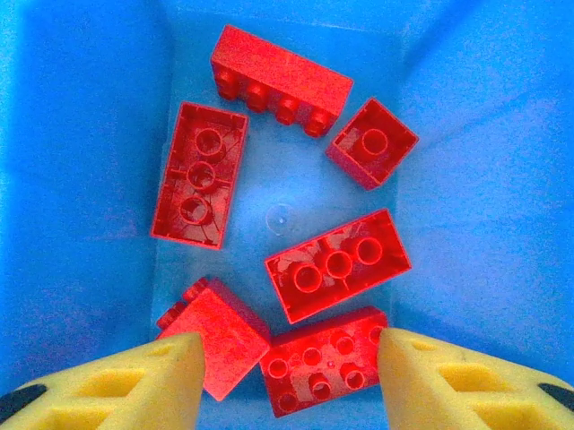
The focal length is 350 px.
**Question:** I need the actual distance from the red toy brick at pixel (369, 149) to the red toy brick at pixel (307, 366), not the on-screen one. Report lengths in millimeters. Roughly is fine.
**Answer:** 110 millimetres

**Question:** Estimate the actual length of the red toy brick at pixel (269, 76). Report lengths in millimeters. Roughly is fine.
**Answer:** 63 millimetres

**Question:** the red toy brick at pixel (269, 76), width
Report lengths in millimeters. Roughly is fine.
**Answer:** 32 millimetres

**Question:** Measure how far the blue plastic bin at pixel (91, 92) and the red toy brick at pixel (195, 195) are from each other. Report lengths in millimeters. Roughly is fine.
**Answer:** 65 millimetres

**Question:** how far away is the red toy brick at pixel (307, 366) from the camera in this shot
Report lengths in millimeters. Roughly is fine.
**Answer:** 158 millimetres

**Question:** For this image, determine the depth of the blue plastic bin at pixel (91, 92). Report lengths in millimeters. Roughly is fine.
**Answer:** 102 millimetres

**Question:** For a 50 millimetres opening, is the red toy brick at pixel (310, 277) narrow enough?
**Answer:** Yes

